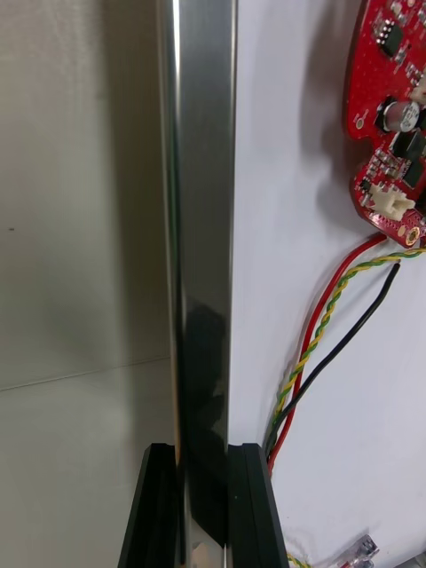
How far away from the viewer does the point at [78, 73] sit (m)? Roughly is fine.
0.08 m, roughly.
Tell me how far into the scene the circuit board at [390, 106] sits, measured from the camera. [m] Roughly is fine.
About 0.10 m from the camera.
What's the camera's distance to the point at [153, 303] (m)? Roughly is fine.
Somewhere near 0.11 m.
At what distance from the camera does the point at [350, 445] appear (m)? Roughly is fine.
Its depth is about 0.16 m.
